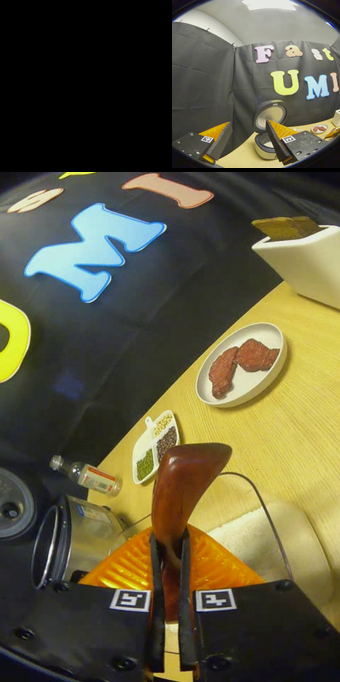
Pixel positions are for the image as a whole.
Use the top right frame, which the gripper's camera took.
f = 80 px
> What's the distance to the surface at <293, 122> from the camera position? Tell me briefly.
I'd estimate 72.9 cm.
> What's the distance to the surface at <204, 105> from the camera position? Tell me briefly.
I'd estimate 59.5 cm.
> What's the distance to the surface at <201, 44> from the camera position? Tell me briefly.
I'd estimate 61.1 cm.
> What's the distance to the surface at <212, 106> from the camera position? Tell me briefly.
I'd estimate 68.6 cm.
